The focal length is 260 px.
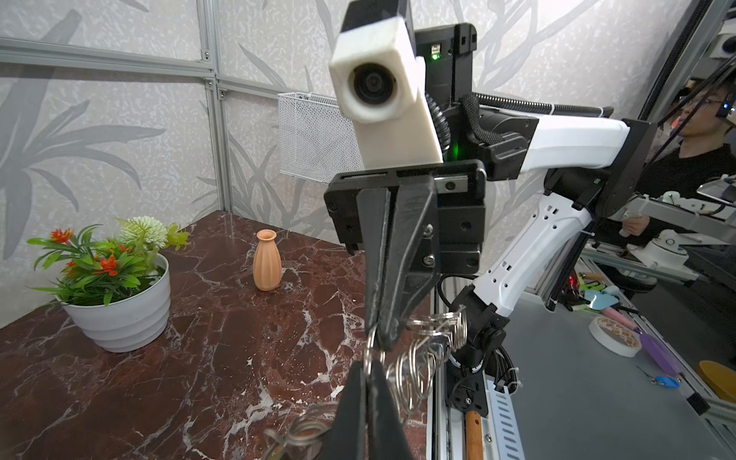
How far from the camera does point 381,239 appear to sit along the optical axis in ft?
0.443

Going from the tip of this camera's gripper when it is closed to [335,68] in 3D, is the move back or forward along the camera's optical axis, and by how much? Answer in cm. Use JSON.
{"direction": "forward", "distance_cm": 2.1}

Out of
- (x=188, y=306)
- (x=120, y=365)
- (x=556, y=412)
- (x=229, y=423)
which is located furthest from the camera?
(x=188, y=306)

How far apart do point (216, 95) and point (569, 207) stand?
86.7 cm

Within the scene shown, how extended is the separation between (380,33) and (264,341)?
0.506 metres

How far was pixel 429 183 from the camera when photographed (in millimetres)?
148

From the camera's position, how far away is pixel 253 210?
888mm

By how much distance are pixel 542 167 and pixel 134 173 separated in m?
0.799

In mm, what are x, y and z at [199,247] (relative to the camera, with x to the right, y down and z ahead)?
(-437, 46, 673)

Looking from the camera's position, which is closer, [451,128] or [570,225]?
[451,128]

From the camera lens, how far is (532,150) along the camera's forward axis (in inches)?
10.35

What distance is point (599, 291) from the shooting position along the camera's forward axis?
0.757 metres

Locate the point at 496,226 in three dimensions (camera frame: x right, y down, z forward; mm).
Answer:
(361, -6, 719)

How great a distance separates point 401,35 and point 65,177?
69.3 centimetres

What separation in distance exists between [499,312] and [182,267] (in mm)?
673

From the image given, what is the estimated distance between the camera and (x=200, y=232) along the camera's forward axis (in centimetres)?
72.9

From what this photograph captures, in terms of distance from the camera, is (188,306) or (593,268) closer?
(188,306)

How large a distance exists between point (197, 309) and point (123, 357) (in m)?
0.122

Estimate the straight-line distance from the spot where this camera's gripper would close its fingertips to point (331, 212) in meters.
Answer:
0.106

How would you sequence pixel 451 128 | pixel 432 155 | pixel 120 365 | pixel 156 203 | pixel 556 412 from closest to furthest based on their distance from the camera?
pixel 432 155 < pixel 451 128 < pixel 120 365 < pixel 556 412 < pixel 156 203

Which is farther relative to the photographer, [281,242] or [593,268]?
[593,268]

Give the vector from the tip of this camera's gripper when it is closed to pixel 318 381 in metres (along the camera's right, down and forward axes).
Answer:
(-0.081, 0.190, 0.342)

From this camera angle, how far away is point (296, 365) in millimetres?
455

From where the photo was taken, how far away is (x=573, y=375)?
0.526 metres

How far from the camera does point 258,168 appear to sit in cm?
82.1

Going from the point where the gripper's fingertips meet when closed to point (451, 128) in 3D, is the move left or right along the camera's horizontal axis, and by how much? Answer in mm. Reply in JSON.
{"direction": "right", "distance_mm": 74}

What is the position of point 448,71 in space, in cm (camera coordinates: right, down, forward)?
(6.2, -11.1, 19.4)
